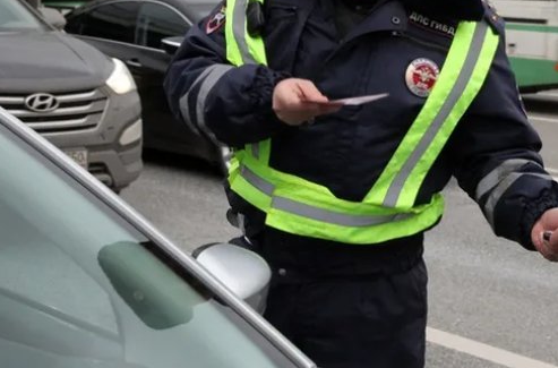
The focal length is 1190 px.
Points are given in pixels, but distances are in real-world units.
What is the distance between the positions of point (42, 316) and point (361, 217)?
0.66m

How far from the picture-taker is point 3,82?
7.09 m

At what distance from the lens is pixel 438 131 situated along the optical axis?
2413 millimetres

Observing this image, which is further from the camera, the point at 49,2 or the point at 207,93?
the point at 49,2

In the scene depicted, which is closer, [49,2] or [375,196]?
[375,196]

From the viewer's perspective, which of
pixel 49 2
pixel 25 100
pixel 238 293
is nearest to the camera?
pixel 238 293

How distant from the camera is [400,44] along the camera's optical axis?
2405mm

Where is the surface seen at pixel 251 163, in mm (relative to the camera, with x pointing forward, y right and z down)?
(2525, -57, -43)

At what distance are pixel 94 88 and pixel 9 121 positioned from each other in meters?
5.19

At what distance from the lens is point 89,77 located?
291 inches

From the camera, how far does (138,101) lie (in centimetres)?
762

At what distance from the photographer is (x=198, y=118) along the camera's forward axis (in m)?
2.49

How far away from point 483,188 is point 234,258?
1.80 feet

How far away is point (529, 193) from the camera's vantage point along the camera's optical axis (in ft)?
7.80

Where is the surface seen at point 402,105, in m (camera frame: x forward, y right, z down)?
(2.39, 0.25, -0.16)

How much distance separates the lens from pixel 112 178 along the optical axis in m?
7.57

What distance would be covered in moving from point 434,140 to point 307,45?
1.08 ft

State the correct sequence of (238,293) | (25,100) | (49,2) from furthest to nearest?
1. (49,2)
2. (25,100)
3. (238,293)

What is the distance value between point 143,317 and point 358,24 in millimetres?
788

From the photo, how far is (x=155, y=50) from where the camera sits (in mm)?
9792

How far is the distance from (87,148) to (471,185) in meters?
5.05

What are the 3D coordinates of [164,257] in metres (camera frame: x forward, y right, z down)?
(2.15, -0.20, 0.13)

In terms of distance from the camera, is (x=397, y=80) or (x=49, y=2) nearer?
(x=397, y=80)
